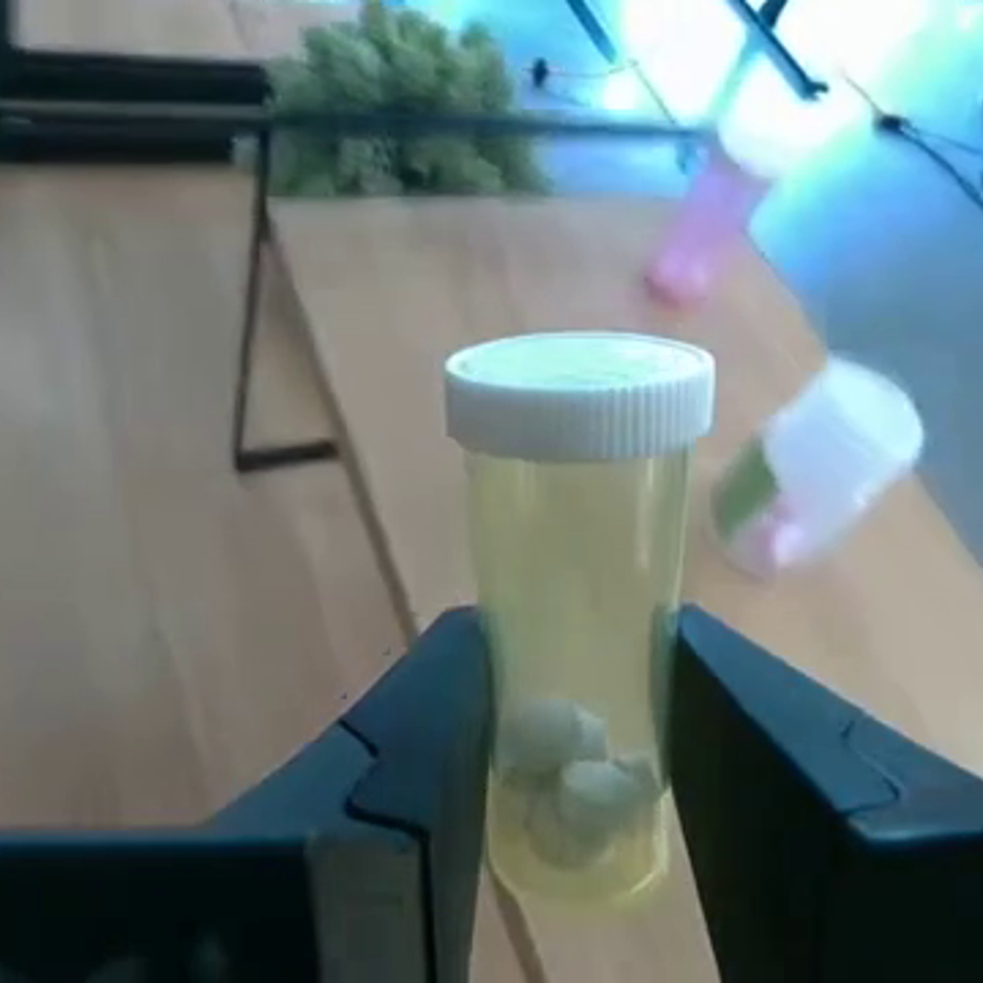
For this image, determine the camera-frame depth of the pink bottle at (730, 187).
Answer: About 0.291 meters
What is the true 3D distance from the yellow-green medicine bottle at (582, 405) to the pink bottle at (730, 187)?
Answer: About 0.241 meters
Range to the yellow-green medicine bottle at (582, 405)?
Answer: About 0.079 meters
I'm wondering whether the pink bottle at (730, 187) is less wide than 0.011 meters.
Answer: No
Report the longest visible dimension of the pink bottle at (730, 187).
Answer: About 0.059 meters
